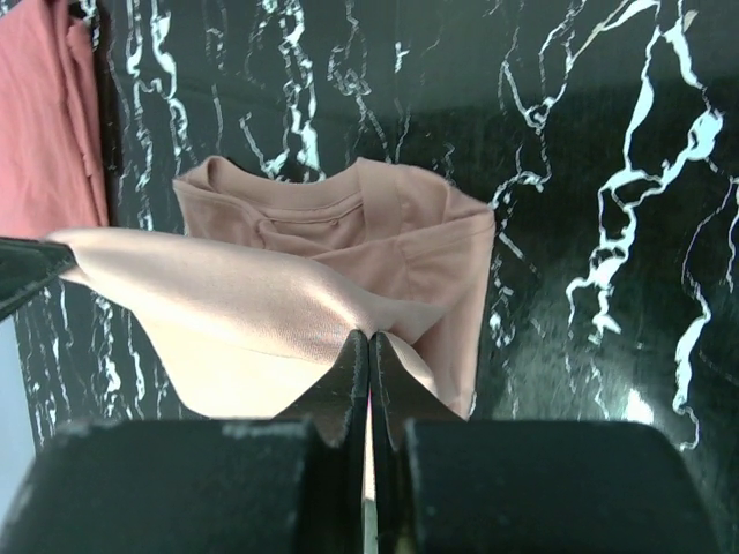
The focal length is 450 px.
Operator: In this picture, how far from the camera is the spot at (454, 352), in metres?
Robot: Approx. 0.264 metres
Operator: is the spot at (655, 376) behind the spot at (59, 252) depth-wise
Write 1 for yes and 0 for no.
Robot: 0
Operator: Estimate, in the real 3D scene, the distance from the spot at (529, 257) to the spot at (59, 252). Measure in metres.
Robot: Approx. 0.280 metres
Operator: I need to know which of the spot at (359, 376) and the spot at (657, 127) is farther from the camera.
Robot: The spot at (657, 127)
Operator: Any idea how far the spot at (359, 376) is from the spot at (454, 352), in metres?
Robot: Approx. 0.169 metres
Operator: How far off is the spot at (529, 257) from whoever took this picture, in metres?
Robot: Approx. 0.244 metres
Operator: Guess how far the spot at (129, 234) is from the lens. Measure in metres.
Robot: Approx. 0.273 metres
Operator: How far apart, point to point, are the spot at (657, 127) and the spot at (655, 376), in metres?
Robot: Approx. 0.120 metres
